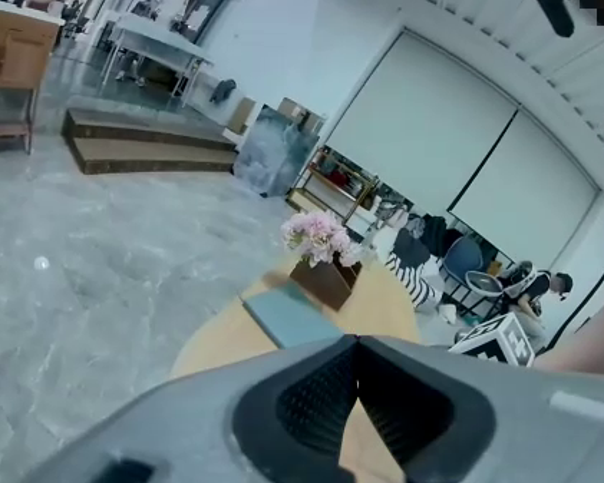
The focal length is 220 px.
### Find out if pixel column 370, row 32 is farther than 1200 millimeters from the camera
yes

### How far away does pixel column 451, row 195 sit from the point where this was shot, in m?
Maybe 2.14 meters.

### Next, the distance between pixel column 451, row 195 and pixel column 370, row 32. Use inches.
I get 89 inches.

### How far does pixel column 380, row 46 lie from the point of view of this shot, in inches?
Maybe 72 inches.

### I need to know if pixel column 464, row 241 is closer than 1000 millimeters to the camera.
no

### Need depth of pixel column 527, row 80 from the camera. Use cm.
It's about 118 centimeters away.

